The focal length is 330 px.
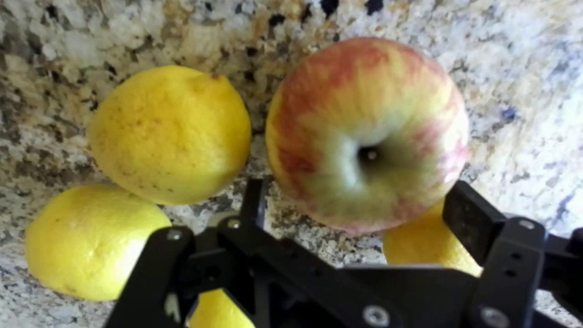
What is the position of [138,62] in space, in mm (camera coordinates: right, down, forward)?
(-78, -52, 168)

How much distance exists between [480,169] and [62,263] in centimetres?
22.8

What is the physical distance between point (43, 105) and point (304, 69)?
0.146 meters

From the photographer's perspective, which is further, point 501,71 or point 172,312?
point 501,71

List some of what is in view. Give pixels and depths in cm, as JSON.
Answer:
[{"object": "apple", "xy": [367, 136], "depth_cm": 12.2}]

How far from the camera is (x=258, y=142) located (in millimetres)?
190

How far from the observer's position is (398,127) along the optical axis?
0.389 ft

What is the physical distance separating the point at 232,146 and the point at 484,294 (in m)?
0.098

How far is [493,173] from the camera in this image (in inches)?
7.98

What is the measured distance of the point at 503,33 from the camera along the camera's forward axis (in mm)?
167

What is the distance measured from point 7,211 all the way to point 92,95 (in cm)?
10.0

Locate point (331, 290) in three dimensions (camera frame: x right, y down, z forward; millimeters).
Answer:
(9, 29, 77)

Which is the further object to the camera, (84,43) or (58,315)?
(58,315)

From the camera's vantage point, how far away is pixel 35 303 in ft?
0.787

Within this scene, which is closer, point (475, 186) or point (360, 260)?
point (475, 186)

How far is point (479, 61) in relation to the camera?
17.3 centimetres

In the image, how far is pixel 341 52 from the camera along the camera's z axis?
0.123 metres

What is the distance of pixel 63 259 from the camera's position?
154mm
